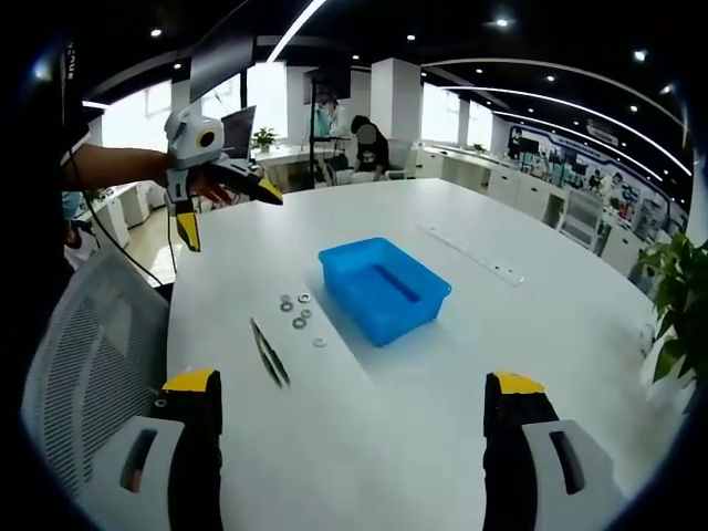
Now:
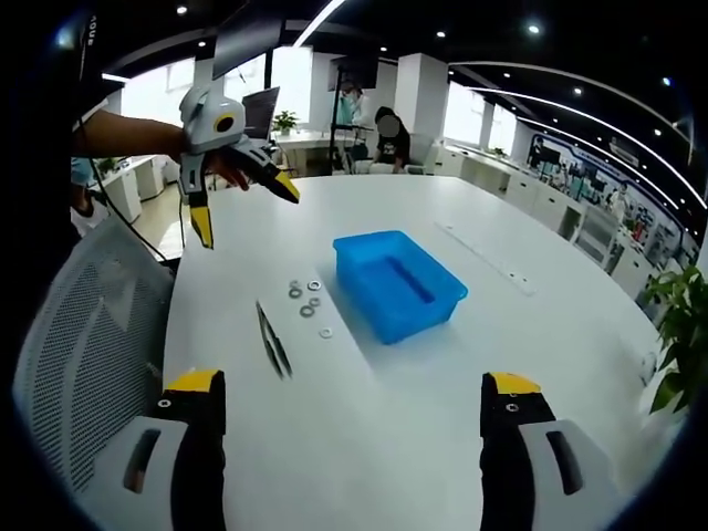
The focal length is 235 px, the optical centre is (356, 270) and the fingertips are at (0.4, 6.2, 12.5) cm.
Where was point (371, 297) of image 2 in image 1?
[359, 303]
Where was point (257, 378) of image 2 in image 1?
[255, 389]
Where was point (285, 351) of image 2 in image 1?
[281, 362]
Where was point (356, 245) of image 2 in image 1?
[341, 254]
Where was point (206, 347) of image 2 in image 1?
[205, 364]
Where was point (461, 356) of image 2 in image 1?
[453, 353]
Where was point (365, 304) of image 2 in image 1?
[354, 311]
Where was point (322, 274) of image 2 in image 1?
[311, 286]
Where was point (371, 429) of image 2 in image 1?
[370, 429]
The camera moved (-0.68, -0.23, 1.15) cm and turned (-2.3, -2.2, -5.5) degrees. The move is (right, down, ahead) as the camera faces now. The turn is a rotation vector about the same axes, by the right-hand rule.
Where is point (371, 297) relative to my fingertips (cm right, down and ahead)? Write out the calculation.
Same point in image 1: (359, 303)
Lens distortion: small
Without the rotation = (359, 303) rotated by (2.3, 2.2, 5.5) degrees = (365, 294)
Shift in x = 365 − 371 = -6 px, too small to triangulate
Depth ≈ 26.5 cm
Right of the camera = (x − centre x) × depth ÷ focal length = (371 − 356) × 26.5 ÷ 235 = 1.7 cm
Down from the camera = (y − centre y) × depth ÷ focal length = (297 − 270) × 26.5 ÷ 235 = 3.0 cm
From the fingertips = (right, down, depth) − fingertips = (1.7, 3.0, 26.5) − (0.4, 6.2, 12.5) = (1.3, -3.2, 14.0) cm
Would closing now pinch that exact spot? no
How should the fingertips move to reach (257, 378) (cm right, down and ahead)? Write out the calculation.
Same point in image 1: (255, 389)
Lens distortion: too large to triangulate
Depth ≈ 20.8 cm
Right of the camera ≈ -10.2 cm
Down from the camera ≈ 11.2 cm
From the fingertips = (right, down, depth) − fingertips = (-10.2, 11.2, 20.8) − (0.4, 6.2, 12.5) = (-10.6, 5.0, 8.3) cm
Would closing now pinch that exact spot? no
